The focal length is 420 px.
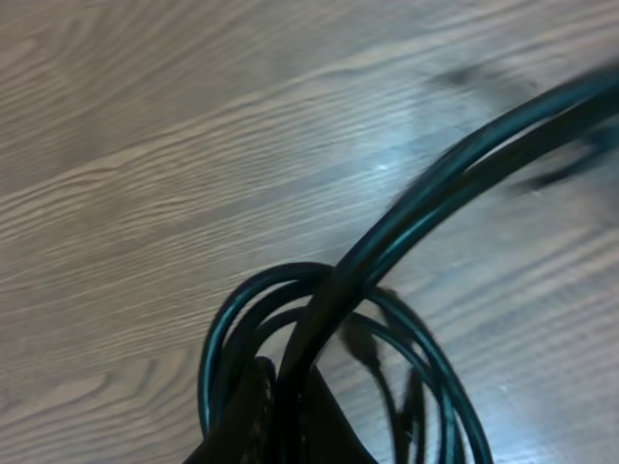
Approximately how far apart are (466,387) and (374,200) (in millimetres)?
135

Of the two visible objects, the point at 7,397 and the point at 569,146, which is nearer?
the point at 569,146

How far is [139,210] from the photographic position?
1.032 ft

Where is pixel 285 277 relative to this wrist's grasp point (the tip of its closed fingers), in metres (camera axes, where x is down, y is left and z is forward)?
(-0.002, 0.012, 0.199)

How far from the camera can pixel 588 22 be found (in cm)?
27.8

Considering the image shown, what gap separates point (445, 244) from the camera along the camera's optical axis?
28.1cm

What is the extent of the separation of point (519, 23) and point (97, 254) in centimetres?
34.4

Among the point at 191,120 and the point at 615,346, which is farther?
the point at 191,120

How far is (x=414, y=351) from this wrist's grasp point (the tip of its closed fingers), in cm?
20.0

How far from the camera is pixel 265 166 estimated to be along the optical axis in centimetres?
30.2

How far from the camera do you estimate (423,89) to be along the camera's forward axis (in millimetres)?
290

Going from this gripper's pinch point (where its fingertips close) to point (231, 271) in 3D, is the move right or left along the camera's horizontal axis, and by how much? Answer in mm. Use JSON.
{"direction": "left", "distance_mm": 51}

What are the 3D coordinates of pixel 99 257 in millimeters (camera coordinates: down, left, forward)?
(20, 163, 317)

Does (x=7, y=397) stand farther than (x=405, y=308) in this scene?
Yes

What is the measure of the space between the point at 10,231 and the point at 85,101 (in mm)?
123

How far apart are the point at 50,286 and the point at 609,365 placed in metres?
0.395

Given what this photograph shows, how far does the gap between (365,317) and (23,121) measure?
317 millimetres

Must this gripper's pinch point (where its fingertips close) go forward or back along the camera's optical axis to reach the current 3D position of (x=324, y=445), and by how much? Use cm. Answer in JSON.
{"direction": "back", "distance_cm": 3.6}

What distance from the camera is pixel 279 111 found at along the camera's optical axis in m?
0.304

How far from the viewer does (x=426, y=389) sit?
0.277 meters

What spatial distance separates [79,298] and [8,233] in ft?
0.281

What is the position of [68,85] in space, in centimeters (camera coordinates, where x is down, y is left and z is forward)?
(-12.0, 19.7, 33.1)

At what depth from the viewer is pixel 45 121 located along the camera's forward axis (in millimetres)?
332

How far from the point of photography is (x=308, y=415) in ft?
0.223

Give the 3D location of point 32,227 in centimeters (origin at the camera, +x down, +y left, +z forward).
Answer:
(-0.4, 22.4, 32.8)
